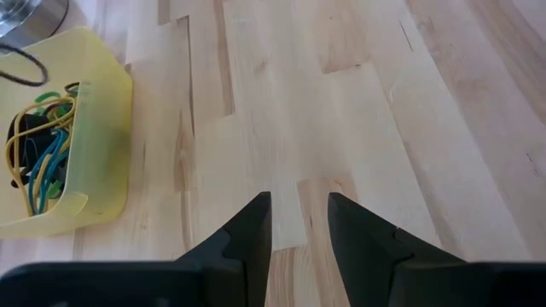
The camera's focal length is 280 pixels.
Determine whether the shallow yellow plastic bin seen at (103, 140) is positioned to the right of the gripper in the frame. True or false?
False.

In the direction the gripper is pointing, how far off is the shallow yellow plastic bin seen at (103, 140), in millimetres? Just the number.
139

